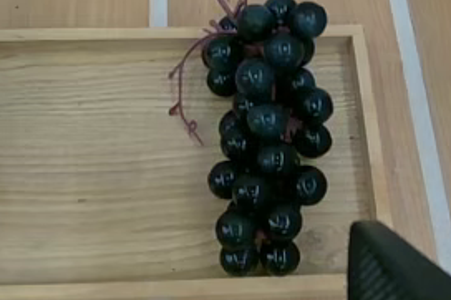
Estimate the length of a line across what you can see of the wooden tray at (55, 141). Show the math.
Physical size ≈ 15.8 cm
Opposite edges: (145, 29), (149, 299)
Size in the image = √((149 - 145)² + (299 - 29)²) = 270 px
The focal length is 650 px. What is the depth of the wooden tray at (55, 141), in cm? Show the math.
Depth = focal length · physical size / size in the image = 650 · 15.8 / 270 = 38.0 cm
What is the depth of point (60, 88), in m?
0.394
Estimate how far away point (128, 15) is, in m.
0.428
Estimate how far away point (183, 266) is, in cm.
35.1
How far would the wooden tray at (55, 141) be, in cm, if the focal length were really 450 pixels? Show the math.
Depth = focal length · physical size / size in the image = 450 · 15.8 / 270 = 26.3 cm
